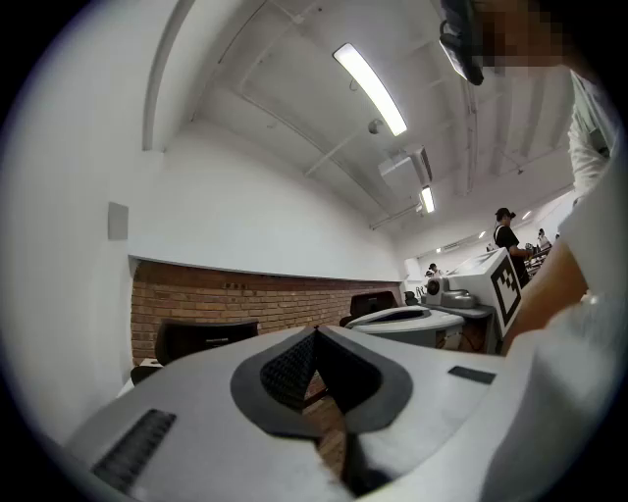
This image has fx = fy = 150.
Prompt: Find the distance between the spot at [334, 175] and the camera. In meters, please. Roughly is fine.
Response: 2.6

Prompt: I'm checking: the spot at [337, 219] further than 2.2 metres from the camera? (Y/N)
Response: Y

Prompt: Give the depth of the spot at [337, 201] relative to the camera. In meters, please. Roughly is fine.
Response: 3.0

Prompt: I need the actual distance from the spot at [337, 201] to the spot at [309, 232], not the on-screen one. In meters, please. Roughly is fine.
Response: 1.3

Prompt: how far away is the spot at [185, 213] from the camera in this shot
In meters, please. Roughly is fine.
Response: 1.0

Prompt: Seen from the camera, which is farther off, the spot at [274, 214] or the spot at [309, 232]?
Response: spot at [309, 232]

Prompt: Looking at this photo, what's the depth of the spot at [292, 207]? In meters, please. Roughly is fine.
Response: 2.0

